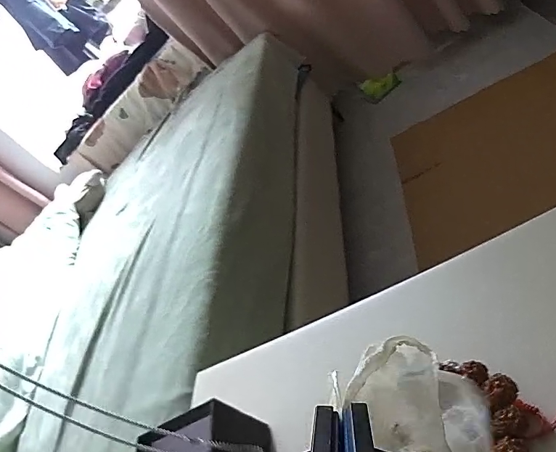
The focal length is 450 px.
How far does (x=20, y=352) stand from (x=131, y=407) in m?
0.716

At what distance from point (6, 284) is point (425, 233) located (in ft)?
4.213

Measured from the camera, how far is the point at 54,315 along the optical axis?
1178 millimetres

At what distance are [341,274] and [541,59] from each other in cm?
87.4

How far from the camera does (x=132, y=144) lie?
6.190 ft

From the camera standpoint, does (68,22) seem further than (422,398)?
Yes

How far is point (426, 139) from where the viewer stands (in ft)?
3.956

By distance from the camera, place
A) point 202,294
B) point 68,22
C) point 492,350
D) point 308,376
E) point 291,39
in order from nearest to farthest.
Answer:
1. point 492,350
2. point 308,376
3. point 202,294
4. point 291,39
5. point 68,22

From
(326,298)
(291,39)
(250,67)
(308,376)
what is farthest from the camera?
(291,39)

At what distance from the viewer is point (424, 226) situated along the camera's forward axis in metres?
0.992

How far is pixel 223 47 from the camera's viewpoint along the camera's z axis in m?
1.566

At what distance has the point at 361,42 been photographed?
1457 millimetres

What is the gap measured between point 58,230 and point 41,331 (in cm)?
52.5

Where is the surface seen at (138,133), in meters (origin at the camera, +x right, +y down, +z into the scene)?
(-0.604, -0.414, 1.849)

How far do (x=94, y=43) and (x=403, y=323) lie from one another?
2.462 metres

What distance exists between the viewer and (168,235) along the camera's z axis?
0.784 meters

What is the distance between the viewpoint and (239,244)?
664mm

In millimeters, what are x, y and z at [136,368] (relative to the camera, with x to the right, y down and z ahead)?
(-193, 182, 552)

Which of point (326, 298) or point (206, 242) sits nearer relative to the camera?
point (206, 242)

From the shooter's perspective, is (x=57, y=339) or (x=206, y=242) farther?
(x=57, y=339)

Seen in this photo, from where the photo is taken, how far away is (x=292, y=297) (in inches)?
27.48

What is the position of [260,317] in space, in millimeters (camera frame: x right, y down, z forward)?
(-25, 125, 607)

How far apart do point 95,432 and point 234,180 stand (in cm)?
45.8
